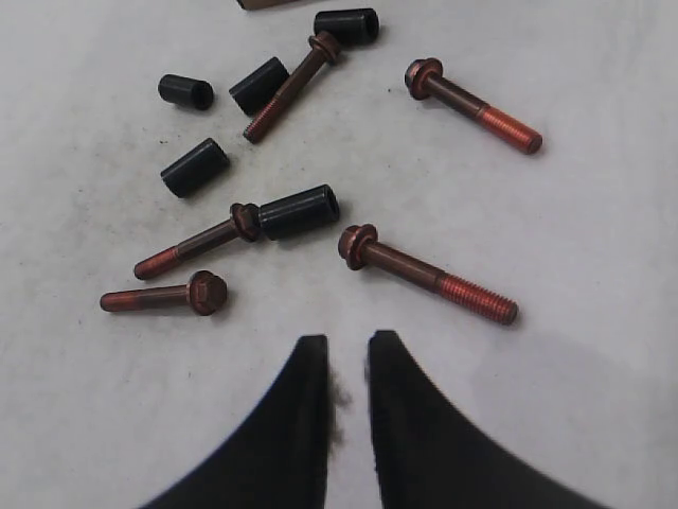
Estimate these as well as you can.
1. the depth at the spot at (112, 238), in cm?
Somewhere near 28.9 cm.
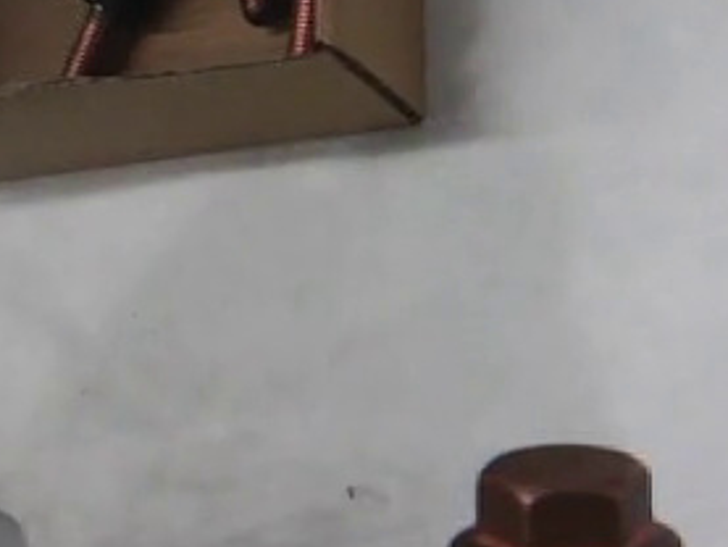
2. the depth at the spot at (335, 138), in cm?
Somewhere near 32.3 cm.
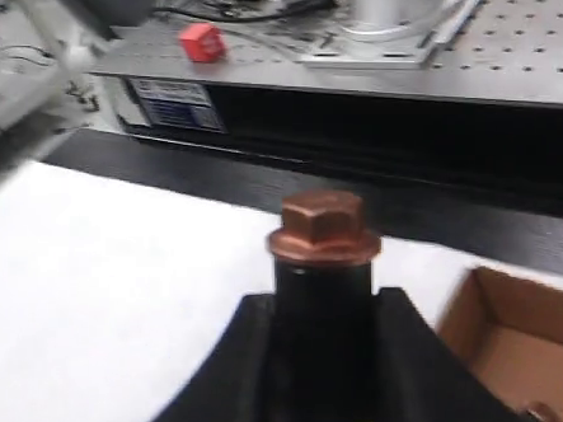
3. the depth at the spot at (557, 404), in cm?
Somewhere near 28.3 cm.
